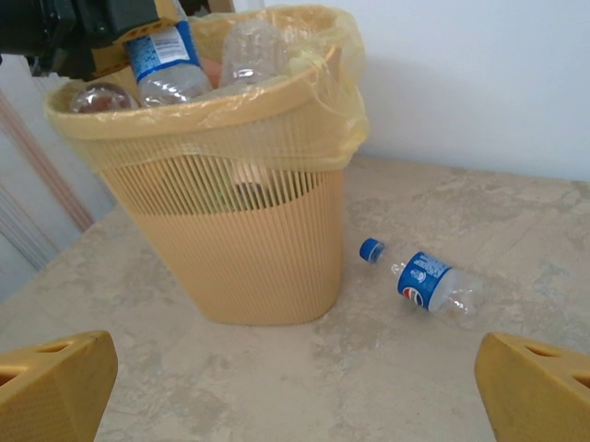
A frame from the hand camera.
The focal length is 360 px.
**If the blue-labelled bottle at column 449, row 292 were pushed a little toward the left edge of the frame, would it get farther from the centre?**
no

**If this image were split down the middle into two tiles, which tile would lack the blue-labelled bottle at column 449, row 292, right or left?**
left

